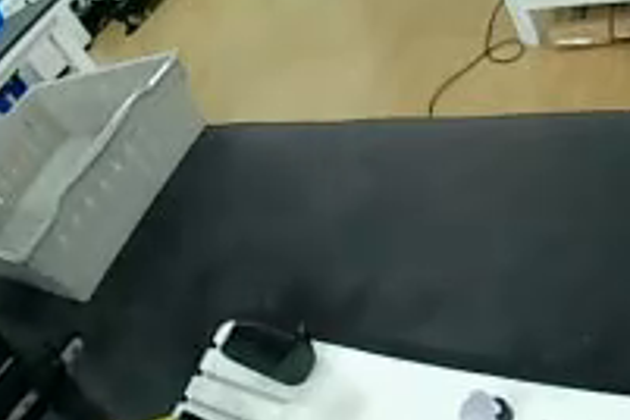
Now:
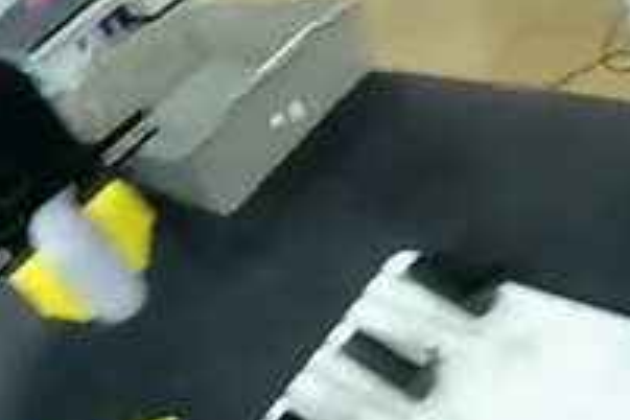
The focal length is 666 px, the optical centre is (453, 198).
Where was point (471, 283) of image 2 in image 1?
[283, 351]
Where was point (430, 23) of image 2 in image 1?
[314, 46]
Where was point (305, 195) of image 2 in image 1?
[149, 272]
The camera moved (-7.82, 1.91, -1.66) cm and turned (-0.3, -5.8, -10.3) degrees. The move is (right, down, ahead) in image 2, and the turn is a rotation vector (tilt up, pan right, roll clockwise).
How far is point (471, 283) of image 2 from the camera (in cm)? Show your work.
Match in image 1: (283, 351)
Lens distortion: too large to triangulate
Estimated depth ≈ 35.6 cm
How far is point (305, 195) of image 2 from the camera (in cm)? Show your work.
Match in image 1: (149, 272)
Lens distortion: too large to triangulate
Estimated depth ≈ 52.3 cm
